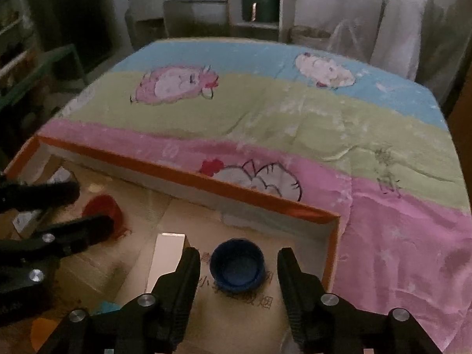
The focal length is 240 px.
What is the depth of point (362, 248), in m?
0.15
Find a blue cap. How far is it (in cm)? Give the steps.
Position in the image: (237, 268)
Opposite edges: (232, 238), (241, 294)
Size in the image = √((241 − 232)² + (294 − 238)²) = 57 px
True size ≈ 3.2 cm
Distance from the camera = focal length × true size / size in the image = 240 × 3.2 / 57 = 13.5 cm
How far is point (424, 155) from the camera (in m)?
0.20
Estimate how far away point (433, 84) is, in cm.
82.5
